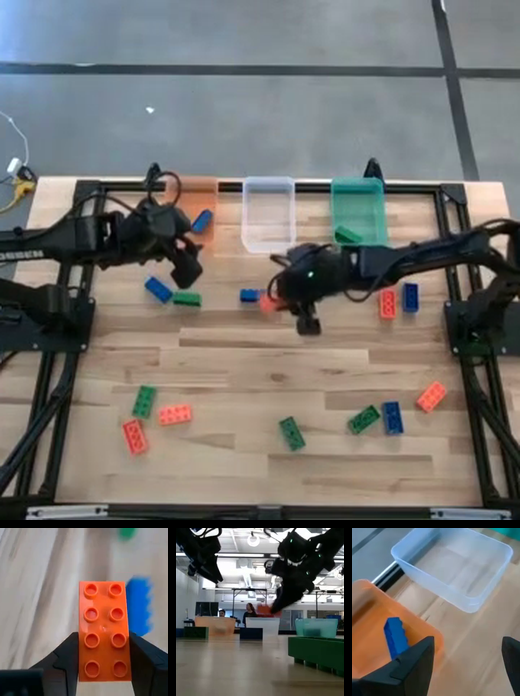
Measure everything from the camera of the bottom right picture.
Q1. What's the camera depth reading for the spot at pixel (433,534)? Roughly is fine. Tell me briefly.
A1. 38 cm from the camera.

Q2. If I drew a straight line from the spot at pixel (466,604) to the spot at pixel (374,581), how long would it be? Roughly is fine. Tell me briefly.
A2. Straight line: 20 cm.

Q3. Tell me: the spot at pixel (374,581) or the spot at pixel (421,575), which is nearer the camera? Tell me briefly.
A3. The spot at pixel (421,575), by the look of it.

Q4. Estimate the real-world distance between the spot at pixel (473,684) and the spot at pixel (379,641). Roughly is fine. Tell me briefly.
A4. Roughly 18 cm in a straight line.

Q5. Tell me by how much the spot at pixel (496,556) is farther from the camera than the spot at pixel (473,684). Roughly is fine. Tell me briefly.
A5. Approximately 6 cm.

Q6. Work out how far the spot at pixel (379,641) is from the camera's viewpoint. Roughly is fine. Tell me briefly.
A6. Roughly 32 cm.

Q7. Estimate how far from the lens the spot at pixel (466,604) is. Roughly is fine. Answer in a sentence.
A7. The camera is 28 cm from the spot at pixel (466,604).

